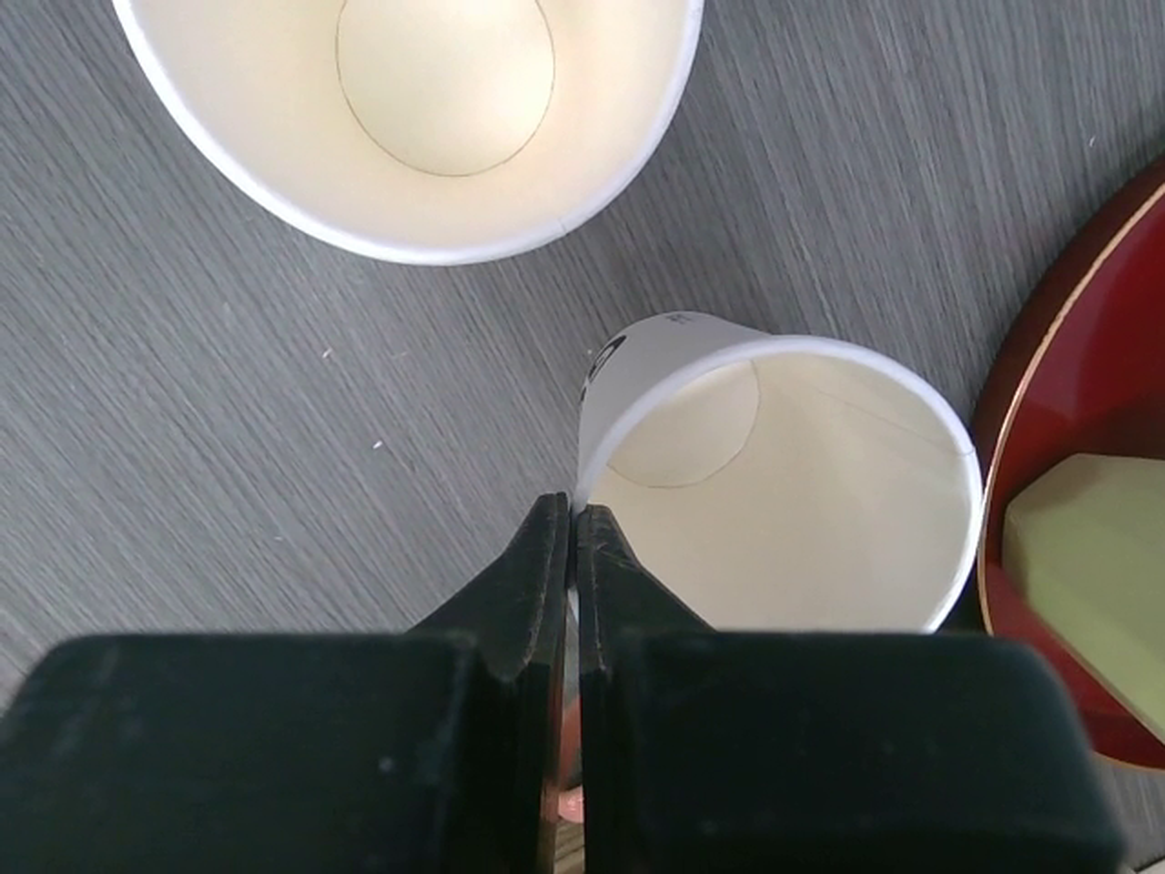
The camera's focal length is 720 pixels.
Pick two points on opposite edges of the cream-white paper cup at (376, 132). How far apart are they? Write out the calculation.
Actual size ≈ 7.4 cm
Edges: (184, 132), (663, 132)
Size in pixels = 663 − 184 = 479 px
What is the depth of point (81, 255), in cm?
21.0
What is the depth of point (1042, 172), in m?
0.24
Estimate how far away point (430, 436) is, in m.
0.24
